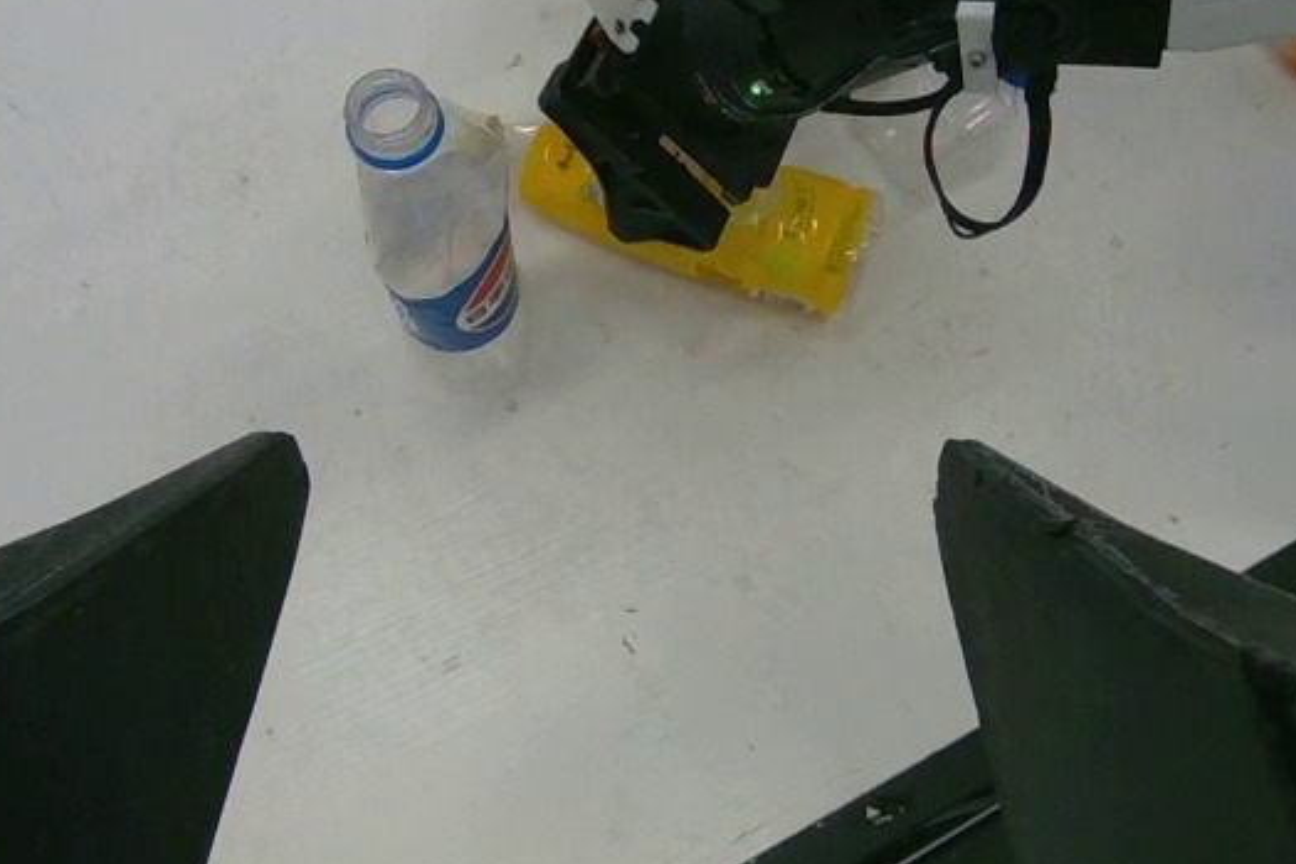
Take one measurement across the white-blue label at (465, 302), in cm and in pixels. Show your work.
Physical size ≈ 5.0 cm
Edges: (412, 333), (517, 273)
Apparent size = √((517 - 412)² + (333 - 273)²) = 121 px
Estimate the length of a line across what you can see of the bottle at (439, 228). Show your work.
Physical size ≈ 5.4 cm
Edges: (369, 242), (508, 216)
Apparent size = √((508 - 369)² + (242 - 216)²) = 141 px
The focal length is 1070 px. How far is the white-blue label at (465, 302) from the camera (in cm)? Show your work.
Depth = focal length × physical size / apparent size = 1070 × 5.0 / 121 = 44.2 cm
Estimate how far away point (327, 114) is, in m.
0.584
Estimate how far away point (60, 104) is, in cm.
57.8
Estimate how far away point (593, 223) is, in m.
0.553
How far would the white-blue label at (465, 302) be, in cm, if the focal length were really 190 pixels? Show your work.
Depth = focal length × physical size / apparent size = 190 × 5.0 / 121 = 7.9 cm
